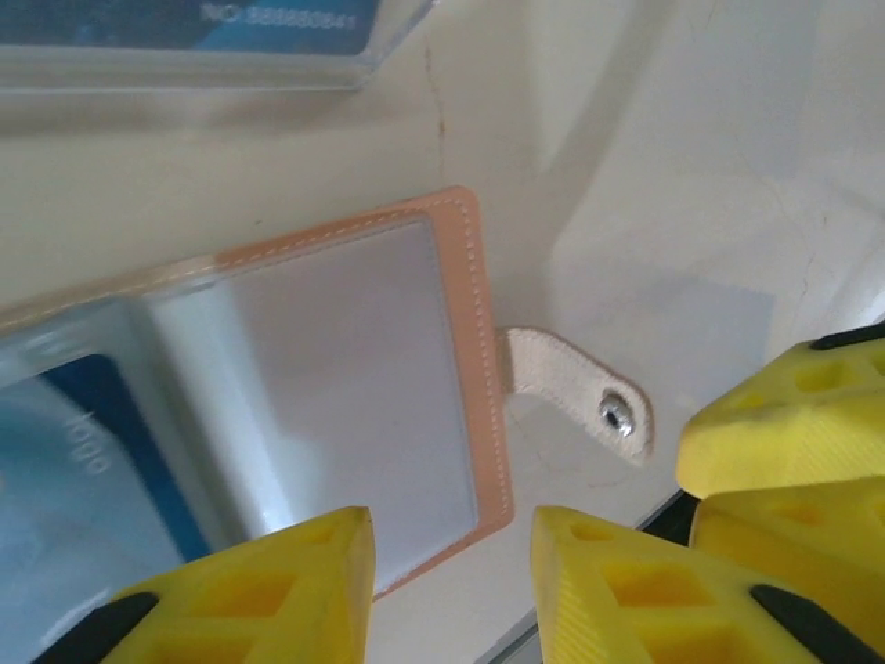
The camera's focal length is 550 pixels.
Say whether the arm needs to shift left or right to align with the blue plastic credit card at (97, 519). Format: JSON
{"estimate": "left"}

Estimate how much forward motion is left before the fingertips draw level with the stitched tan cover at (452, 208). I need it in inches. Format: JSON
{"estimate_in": 2.7}

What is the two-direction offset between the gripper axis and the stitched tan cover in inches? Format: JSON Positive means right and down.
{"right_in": 0.0, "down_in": -1.6}

